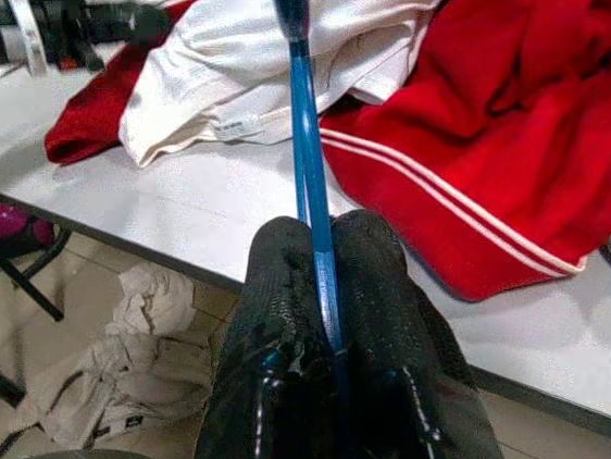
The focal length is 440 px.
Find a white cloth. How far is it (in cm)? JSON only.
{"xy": [214, 84], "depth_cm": 30.7}
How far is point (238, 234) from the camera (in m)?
0.266
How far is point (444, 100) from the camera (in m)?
0.253
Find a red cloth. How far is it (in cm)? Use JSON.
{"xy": [86, 128], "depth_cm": 36.1}
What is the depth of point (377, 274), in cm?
7.1
